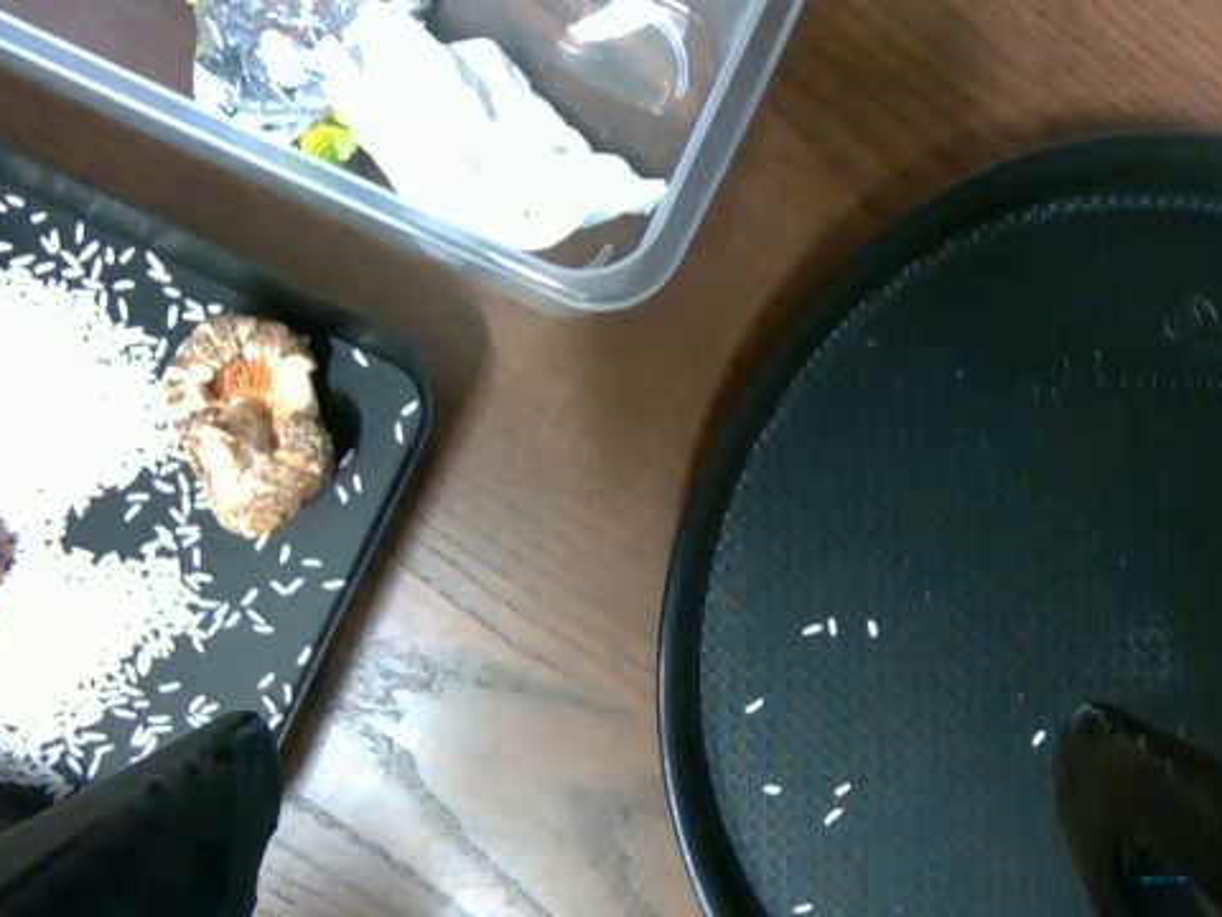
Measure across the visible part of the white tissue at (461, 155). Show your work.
Actual span ≈ 5.1 cm
Edges: (419, 207), (526, 77)
Span in the image = √((526 - 419)² + (207 - 77)²) = 168 px
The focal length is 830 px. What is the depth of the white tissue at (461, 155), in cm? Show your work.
Depth = focal length × actual span / span in the image = 830 × 5.1 / 168 = 25.2 cm
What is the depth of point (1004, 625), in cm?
28.7
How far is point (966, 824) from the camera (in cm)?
28.6
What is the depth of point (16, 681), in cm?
24.9
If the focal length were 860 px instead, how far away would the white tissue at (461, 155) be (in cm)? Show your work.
Depth = focal length × actual span / span in the image = 860 × 5.1 / 168 = 26.1 cm
